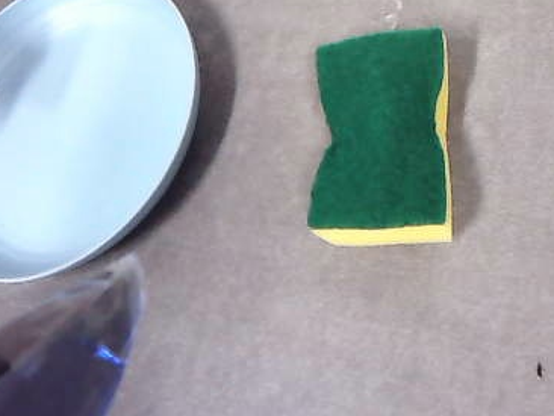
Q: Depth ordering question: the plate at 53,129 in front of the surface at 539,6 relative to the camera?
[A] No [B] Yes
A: A
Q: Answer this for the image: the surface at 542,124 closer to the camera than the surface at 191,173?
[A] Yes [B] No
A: A
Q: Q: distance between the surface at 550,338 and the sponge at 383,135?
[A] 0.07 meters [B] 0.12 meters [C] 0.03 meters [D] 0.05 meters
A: B
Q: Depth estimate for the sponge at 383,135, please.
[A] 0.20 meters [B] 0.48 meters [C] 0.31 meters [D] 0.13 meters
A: C
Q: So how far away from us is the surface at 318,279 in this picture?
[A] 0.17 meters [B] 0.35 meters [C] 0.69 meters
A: B
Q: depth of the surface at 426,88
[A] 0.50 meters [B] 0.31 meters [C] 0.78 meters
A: B
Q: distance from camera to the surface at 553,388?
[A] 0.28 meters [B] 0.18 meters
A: A
